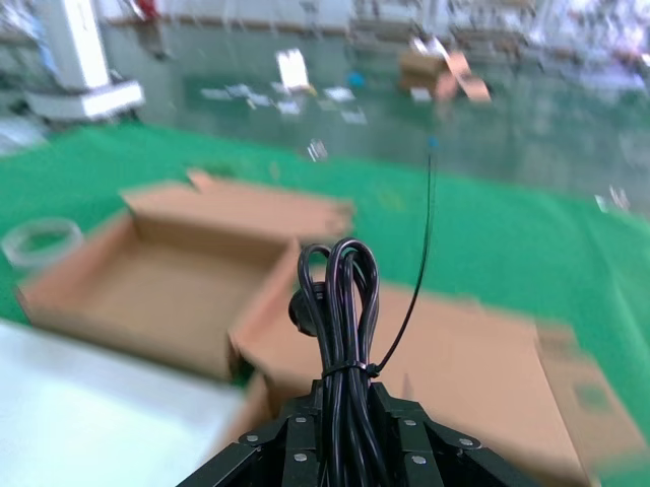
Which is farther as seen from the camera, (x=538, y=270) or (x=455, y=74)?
(x=455, y=74)

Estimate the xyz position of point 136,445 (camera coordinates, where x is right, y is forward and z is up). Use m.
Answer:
(-0.153, 0.317, -0.161)

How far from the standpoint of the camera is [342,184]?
2.453ft

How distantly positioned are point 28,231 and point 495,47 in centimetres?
683.9

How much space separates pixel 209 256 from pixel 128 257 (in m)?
0.105

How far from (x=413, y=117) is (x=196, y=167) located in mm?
3355

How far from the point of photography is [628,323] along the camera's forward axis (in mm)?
470

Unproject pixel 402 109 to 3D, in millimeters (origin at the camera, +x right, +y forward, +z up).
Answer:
(755, 3969, 1372)

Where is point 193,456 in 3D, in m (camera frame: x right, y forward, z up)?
(-0.106, 0.314, -0.167)

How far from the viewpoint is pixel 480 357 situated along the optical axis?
0.387 meters

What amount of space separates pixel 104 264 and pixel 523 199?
0.693 meters

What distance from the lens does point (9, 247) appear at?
520 millimetres

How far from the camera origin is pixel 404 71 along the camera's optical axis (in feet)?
14.019

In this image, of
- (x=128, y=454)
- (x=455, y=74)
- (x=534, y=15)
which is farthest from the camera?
(x=534, y=15)

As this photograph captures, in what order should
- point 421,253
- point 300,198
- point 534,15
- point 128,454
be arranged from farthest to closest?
point 534,15 → point 300,198 → point 421,253 → point 128,454

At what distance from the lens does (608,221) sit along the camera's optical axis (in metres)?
0.682

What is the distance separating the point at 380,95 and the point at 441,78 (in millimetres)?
653

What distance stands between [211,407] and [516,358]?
29.1cm

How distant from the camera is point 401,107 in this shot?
4.035 meters

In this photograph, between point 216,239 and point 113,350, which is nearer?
point 113,350

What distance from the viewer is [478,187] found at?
30.29 inches

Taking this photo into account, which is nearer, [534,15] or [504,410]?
[504,410]

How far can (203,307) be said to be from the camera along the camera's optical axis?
45.3 cm
